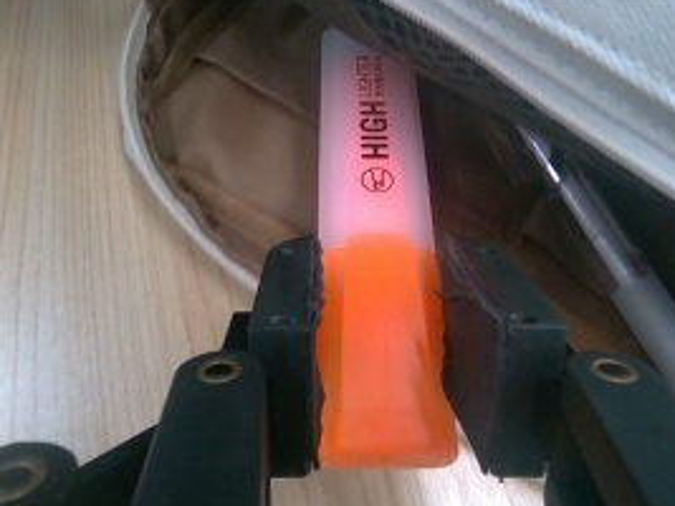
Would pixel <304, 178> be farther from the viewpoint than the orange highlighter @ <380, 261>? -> Yes
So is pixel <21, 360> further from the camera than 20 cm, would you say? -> No
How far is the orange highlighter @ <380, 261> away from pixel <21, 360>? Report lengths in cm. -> 10.4 cm
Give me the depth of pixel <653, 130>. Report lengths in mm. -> 85 mm
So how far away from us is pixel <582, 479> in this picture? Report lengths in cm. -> 6.5 cm
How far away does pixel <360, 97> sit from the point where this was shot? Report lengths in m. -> 0.113 m
